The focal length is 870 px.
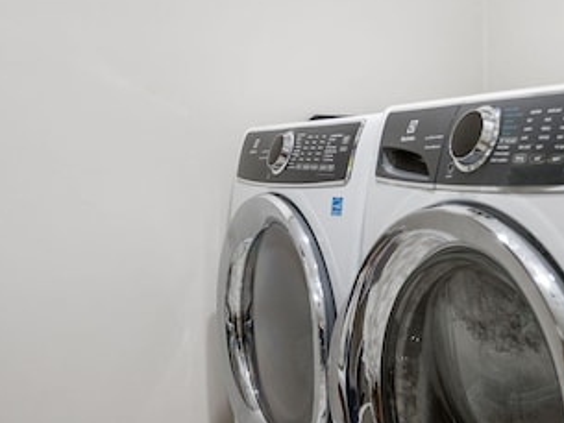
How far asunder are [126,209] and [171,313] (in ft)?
0.91

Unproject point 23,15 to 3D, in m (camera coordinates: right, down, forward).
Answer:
(-0.57, -0.44, 2.06)

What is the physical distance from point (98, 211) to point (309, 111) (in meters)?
0.61

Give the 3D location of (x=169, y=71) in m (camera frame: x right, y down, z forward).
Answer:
(-0.27, -0.34, 2.19)

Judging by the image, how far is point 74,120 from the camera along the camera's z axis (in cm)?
211

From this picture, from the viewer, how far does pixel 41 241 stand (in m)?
2.09

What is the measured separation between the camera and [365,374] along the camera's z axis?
133cm

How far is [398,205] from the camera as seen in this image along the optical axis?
4.39ft

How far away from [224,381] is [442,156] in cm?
118

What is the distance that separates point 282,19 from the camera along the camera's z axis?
90.7 inches

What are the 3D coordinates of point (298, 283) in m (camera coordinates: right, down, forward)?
(0.03, 0.15, 1.76)

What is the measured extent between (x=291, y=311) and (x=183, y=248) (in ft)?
1.62

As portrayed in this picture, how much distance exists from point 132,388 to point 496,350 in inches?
47.1

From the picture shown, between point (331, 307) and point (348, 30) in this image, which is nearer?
point (331, 307)

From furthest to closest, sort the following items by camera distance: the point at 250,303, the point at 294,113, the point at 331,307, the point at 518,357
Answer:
1. the point at 294,113
2. the point at 250,303
3. the point at 331,307
4. the point at 518,357

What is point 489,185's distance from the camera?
3.63ft

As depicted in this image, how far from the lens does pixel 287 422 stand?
1805 mm

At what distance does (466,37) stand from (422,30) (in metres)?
0.16

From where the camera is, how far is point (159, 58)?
2184 mm

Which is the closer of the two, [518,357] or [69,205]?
[518,357]

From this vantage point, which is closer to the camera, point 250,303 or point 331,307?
point 331,307

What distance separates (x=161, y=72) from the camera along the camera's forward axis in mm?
2185

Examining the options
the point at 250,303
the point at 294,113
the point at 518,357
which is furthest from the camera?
the point at 294,113
